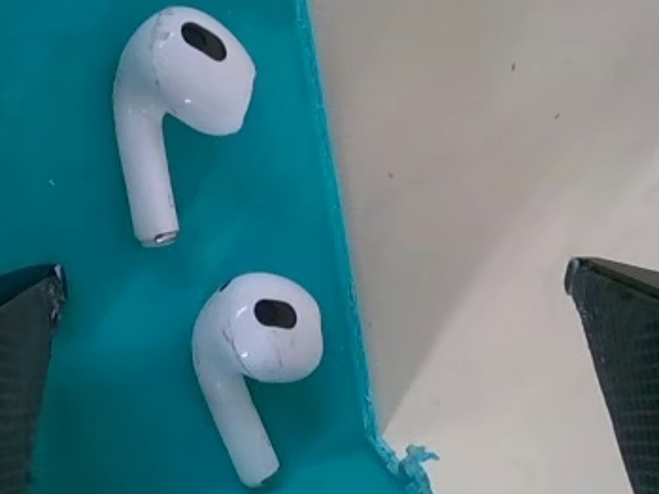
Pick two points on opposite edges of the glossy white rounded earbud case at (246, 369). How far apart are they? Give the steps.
Actual size: about 2.8 cm
Edges: (221, 437), (282, 277)
Apparent size = sqrt((282 - 221)^2 + (437 - 277)^2) = 171 px
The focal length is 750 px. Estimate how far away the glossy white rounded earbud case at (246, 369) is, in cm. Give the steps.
Distance = focal length * actual size / apparent size = 750 * 2.8 / 171 = 12.3 cm
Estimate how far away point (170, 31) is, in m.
0.105
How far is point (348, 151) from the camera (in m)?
0.129
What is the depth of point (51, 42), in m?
0.114
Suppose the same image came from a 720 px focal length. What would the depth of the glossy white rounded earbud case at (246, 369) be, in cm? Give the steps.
Distance = focal length * actual size / apparent size = 720 * 2.8 / 171 = 11.8 cm
